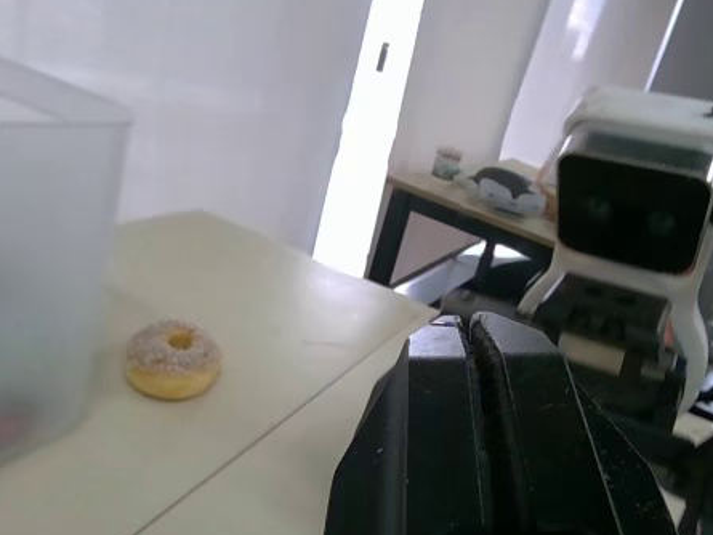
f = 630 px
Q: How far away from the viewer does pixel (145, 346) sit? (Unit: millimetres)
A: Around 511 millimetres.
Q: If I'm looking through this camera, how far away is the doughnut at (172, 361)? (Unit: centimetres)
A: Looks like 50.3 centimetres.
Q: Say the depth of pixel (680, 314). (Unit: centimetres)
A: I'd say 18.3 centimetres.
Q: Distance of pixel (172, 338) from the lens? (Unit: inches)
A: Approximately 21.1 inches.
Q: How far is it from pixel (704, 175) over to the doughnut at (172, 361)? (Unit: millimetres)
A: Close to 431 millimetres.
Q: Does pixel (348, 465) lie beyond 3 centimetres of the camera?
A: Yes
